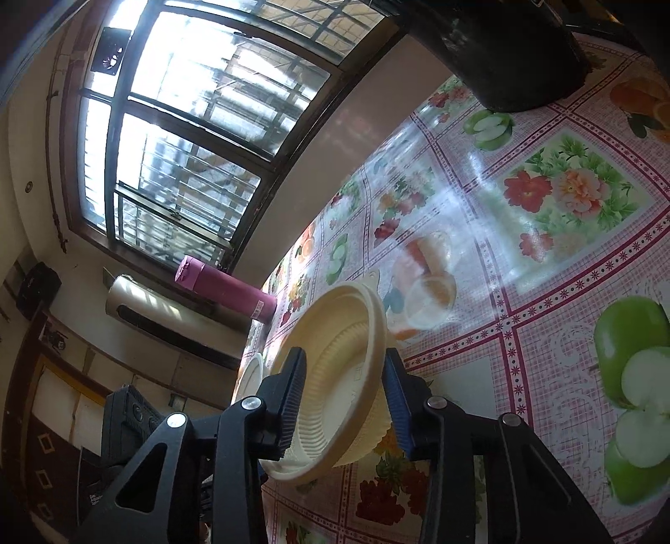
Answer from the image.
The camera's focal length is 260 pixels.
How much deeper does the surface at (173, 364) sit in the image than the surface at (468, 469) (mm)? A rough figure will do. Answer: 1678 mm behind.
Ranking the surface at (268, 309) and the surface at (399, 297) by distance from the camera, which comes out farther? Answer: the surface at (268, 309)
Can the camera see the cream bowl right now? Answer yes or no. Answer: Yes
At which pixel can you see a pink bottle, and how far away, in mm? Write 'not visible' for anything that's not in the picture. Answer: (226, 289), 478 mm
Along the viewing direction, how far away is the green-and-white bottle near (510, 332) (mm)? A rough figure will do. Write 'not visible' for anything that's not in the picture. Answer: not visible
